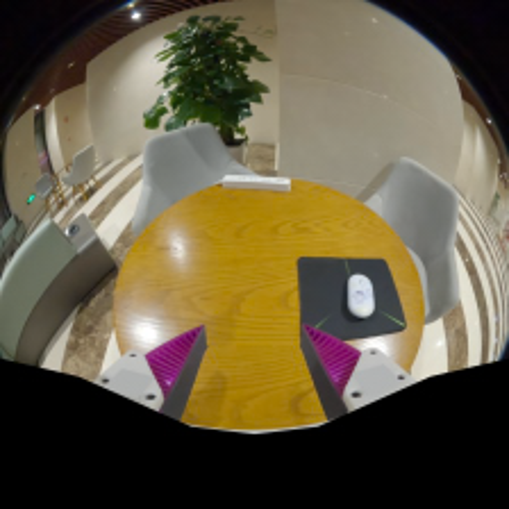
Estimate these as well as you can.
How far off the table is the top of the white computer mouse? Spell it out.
Four centimetres.

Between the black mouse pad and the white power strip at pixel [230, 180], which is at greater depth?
The white power strip.

